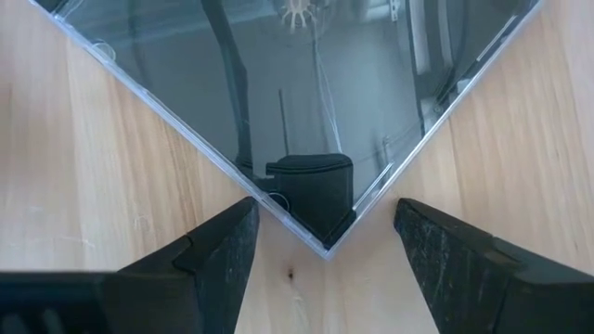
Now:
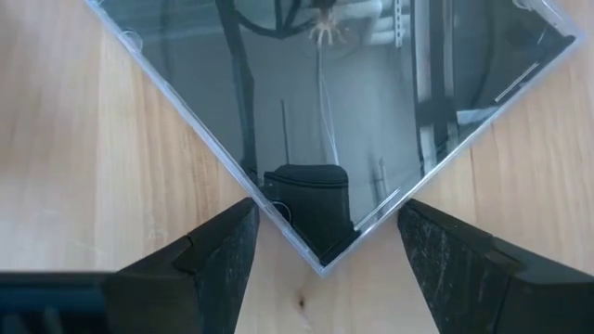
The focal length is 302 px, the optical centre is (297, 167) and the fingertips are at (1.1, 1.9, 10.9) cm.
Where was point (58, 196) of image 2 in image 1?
[41, 191]
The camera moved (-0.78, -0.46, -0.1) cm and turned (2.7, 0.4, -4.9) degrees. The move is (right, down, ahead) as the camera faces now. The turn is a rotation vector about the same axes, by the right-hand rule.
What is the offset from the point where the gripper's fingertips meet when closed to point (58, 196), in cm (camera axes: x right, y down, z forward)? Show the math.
Match in image 1: (41, 191)
Lens distortion: small
Corrected for the turn = (41, 191) rotated by (-2.7, -0.4, 4.9) degrees = (35, 183)
Disparity in x = 35 - 58 = -23 px
Pixels from centre = 35 - 297 = -262 px
Depth = (focal length * move right - pixels from centre * move ahead) / disparity = (302 * (-0.78) - (-262) * (-0.1)) / (-23) = (-235.56 - 26.2) / (-23) = -261.76 / (-23) = 11.4 cm
Right of the camera = (x - centre x) * depth / focal length = (58 - 297) * 11.4 / 302 = -9.0 cm
Down from the camera = (y - centre y) * depth / focal length = (196 - 167) * 11.4 / 302 = 1.1 cm
Offset = (right, down, depth) - fingertips = (-9.0, 1.1, 11.4) - (1.1, 1.9, 10.9) = (-10.1, -0.8, 0.5) cm
Between the fingers? no
